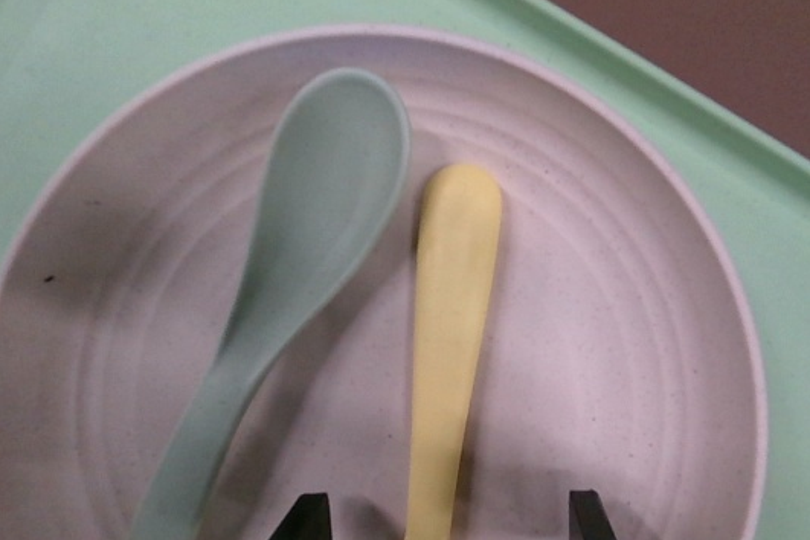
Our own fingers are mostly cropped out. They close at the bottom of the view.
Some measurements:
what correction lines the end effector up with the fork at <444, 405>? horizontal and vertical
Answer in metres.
Translate 0.002 m to the left and 0.035 m up.

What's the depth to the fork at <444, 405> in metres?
About 0.159 m.

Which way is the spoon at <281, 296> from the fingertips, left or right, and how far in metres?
0.044 m to the left to line up with the spoon at <281, 296>.

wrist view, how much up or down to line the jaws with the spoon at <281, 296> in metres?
0.065 m up relative to the gripper axis.

